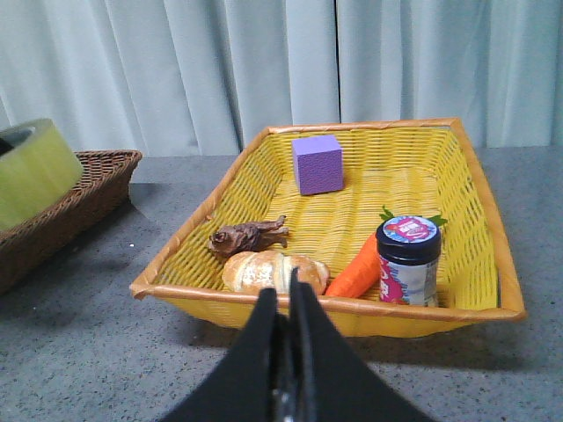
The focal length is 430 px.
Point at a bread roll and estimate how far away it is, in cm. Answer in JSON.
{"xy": [272, 271], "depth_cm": 35.9}
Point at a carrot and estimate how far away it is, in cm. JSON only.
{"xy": [357, 267], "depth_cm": 38.9}
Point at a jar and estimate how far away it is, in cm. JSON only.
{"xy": [409, 260], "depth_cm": 32.6}
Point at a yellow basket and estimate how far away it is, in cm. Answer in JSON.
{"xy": [220, 294], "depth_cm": 32.6}
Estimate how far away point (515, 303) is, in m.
0.291
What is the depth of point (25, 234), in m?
0.462
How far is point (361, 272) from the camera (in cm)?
38.3
